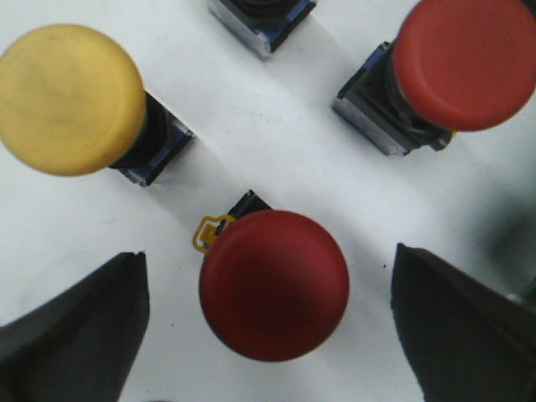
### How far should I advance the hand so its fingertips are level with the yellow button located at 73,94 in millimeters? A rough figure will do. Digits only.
7

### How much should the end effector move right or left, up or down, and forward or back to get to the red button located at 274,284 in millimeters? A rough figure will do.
right by 2, up by 12, back by 9

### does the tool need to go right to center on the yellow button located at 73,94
no

